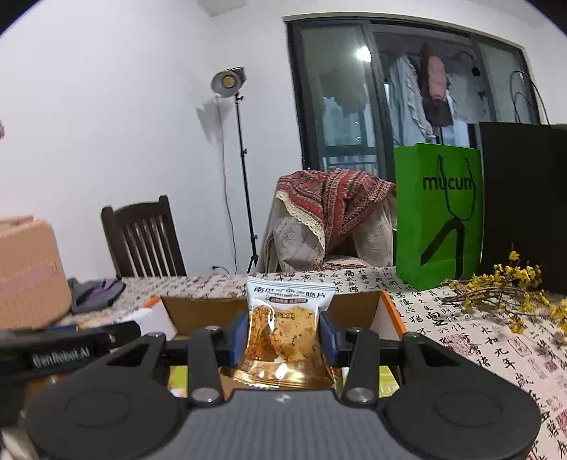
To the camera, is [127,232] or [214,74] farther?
[214,74]

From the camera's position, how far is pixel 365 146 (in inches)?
73.10

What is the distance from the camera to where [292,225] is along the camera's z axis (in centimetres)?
108.8

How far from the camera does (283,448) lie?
40mm

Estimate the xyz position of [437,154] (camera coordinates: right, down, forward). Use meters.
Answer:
(0.269, -0.178, 0.383)

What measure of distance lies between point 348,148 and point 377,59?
811mm

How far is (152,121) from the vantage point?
1.041 meters

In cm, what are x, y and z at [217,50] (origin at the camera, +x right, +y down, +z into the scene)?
(-51.4, -157.1, 151.2)

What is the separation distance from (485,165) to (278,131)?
1.550 m

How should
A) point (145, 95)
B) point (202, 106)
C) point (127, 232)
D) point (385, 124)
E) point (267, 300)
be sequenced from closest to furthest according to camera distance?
point (267, 300), point (127, 232), point (145, 95), point (202, 106), point (385, 124)

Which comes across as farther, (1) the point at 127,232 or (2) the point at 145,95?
(2) the point at 145,95

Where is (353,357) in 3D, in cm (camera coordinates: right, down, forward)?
(2.1, 3.2, 7.6)

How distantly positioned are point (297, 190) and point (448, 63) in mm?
2553

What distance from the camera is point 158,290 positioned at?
59.5 cm

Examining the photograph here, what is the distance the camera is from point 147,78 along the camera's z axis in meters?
0.947

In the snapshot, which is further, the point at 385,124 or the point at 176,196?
the point at 385,124

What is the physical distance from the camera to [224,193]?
6.235ft

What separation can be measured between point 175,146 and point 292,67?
3.671 ft

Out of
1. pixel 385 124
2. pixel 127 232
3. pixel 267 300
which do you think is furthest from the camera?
pixel 385 124

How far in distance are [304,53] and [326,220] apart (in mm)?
1553

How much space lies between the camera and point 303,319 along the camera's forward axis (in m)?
0.142

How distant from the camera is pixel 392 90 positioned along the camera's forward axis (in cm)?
209.4

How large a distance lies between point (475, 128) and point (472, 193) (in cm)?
370.8
